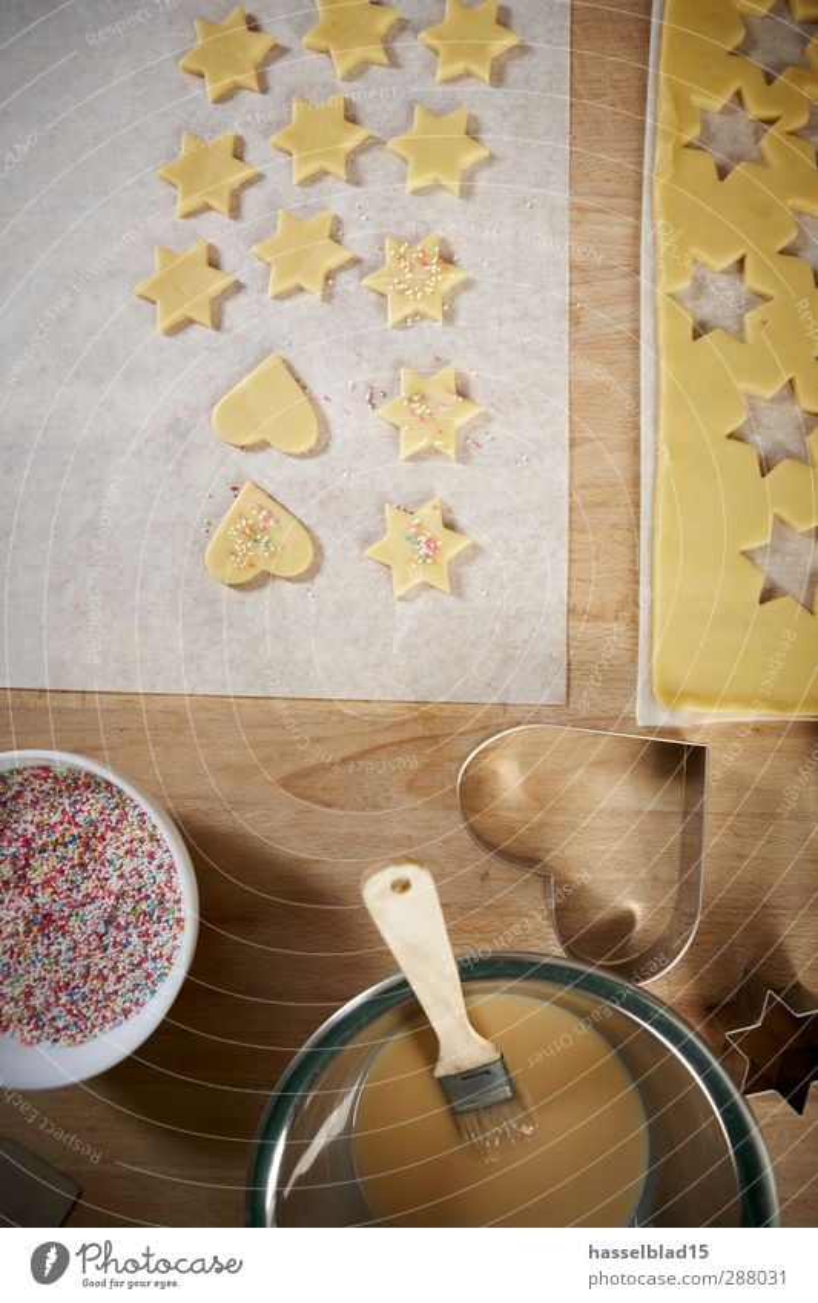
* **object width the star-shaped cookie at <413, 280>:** 51 mm
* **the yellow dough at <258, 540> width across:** 51 mm
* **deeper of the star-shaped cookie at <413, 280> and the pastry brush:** The star-shaped cookie
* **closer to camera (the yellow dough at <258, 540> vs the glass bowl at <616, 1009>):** The glass bowl
